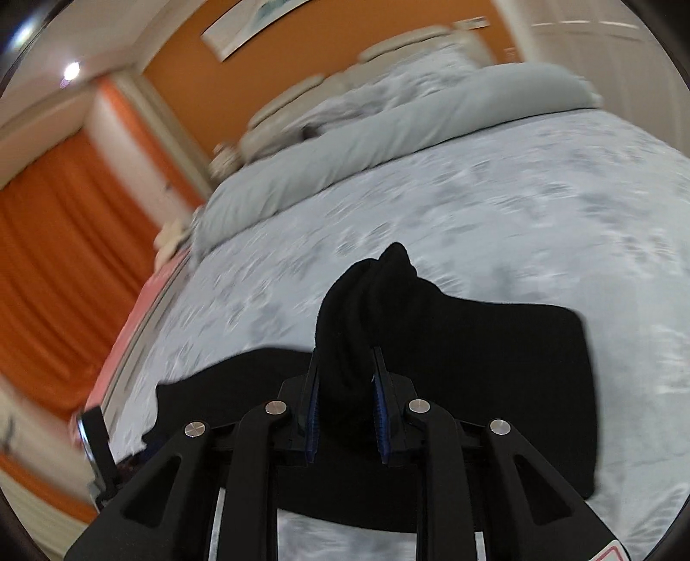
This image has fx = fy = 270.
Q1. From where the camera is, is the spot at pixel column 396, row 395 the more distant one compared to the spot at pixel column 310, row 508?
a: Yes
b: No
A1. b: No

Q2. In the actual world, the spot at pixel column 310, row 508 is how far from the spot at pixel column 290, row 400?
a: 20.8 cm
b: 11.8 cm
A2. a: 20.8 cm

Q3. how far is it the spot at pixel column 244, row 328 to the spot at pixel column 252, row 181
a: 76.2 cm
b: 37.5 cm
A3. a: 76.2 cm

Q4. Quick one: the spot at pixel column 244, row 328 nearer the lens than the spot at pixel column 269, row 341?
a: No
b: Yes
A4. a: No

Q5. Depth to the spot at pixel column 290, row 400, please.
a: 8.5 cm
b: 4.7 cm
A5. a: 8.5 cm

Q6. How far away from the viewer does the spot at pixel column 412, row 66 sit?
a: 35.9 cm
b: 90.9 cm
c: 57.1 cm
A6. b: 90.9 cm

